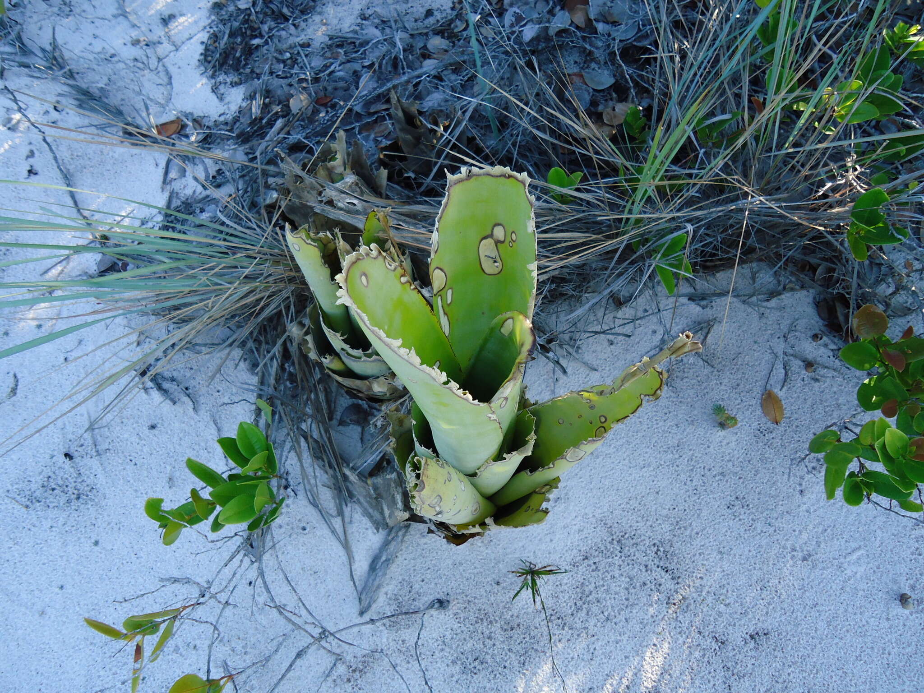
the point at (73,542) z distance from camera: 98.4 cm
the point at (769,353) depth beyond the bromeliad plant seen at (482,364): 32.0 cm
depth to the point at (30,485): 100.8 cm
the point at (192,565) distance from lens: 96.2 cm
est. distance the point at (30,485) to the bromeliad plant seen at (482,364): 70.6 cm
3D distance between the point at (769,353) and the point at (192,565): 85.0 cm
